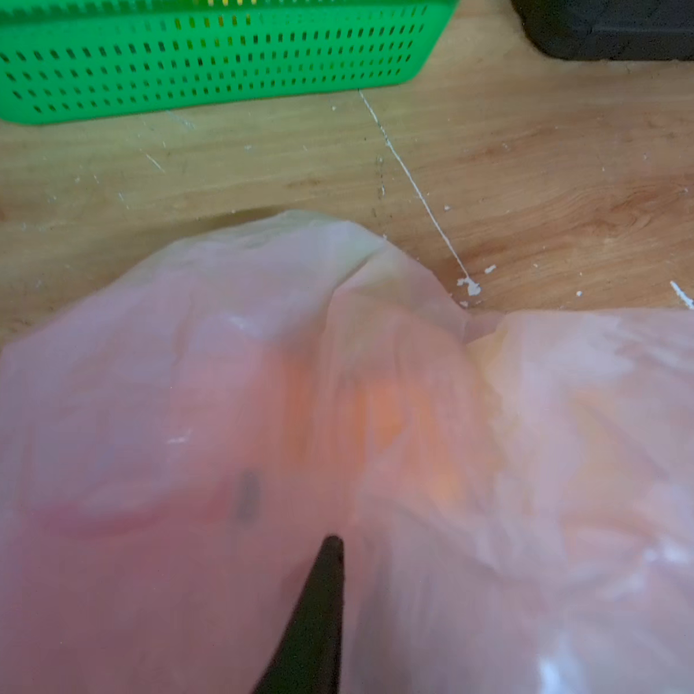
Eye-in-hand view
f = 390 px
**Question:** How far do I need to slide sideways to line up with the green basket at (52, 63)?
**Answer:** 16.0 centimetres to the left

**Question:** How far forward, along the gripper's axis, is the green basket at (52, 63) from the tips of the jaws?
**Answer:** 18.0 centimetres

**Question:** Per the end effector's camera, does it need to go up or down to point at the green basket at (52, 63)?
**Answer:** up

